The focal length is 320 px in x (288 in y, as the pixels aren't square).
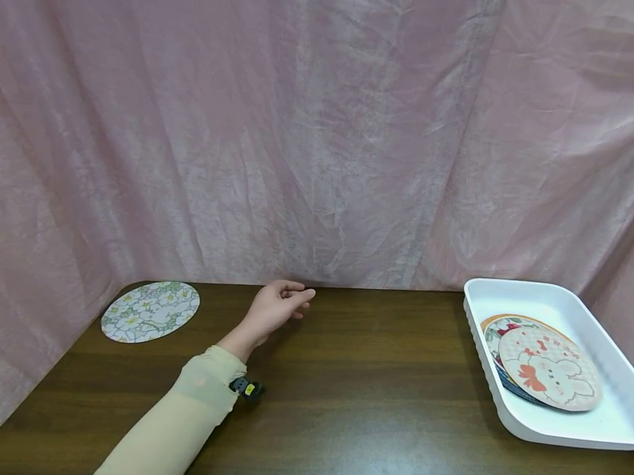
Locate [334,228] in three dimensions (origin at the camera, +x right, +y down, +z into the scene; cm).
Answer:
(3.6, -2.0, 61.8)

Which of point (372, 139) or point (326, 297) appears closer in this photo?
point (372, 139)

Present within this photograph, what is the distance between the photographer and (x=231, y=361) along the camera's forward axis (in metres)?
0.47

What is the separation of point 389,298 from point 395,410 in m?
0.29

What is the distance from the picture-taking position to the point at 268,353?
2.021ft

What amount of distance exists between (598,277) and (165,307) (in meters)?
0.98

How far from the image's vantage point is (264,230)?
675 mm

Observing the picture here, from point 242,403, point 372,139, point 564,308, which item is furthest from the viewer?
point 564,308

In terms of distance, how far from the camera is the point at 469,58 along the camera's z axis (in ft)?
1.37

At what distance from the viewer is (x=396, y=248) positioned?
666mm

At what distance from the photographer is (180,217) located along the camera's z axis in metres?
0.67

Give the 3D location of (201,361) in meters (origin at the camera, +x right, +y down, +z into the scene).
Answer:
(-0.161, 0.193, 0.471)

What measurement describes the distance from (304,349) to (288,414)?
132mm

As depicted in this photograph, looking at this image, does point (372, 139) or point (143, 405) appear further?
point (143, 405)

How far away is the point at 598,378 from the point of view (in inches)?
20.60

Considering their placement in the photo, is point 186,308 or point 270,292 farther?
point 186,308

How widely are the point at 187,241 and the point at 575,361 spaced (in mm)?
813

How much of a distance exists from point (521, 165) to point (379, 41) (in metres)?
0.31

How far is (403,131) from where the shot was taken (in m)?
0.48

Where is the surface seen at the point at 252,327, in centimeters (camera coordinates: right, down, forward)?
(-9.8, 15.4, 50.9)

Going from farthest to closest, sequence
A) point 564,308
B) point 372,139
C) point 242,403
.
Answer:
point 564,308 → point 242,403 → point 372,139

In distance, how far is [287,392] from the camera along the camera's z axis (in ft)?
1.82

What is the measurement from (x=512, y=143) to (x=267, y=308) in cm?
49.4
